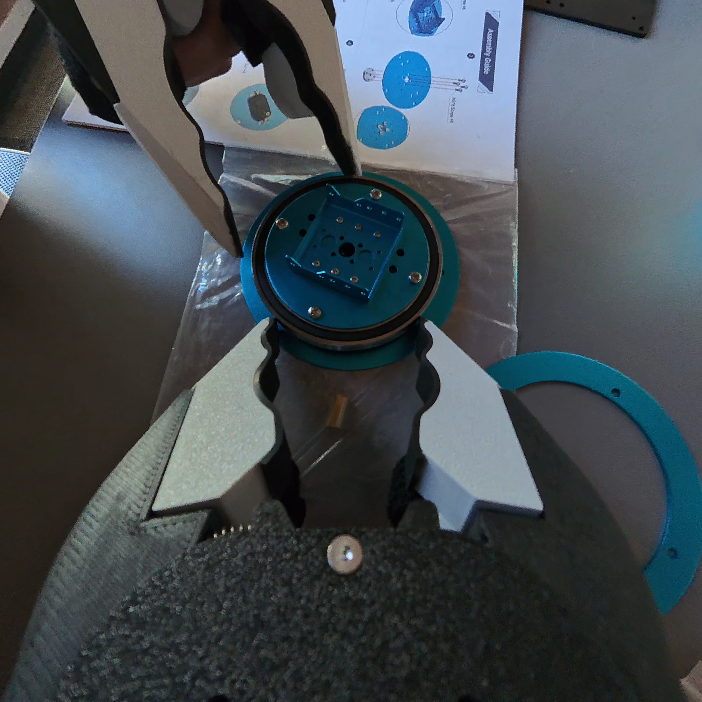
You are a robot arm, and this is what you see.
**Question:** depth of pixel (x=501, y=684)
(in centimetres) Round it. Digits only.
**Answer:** 4

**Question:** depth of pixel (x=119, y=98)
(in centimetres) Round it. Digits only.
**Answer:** 10

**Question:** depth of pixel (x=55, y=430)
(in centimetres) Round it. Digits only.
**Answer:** 14

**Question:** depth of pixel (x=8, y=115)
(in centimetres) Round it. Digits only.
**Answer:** 115

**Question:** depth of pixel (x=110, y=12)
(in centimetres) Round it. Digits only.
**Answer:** 10

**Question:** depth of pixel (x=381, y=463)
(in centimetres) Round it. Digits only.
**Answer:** 14

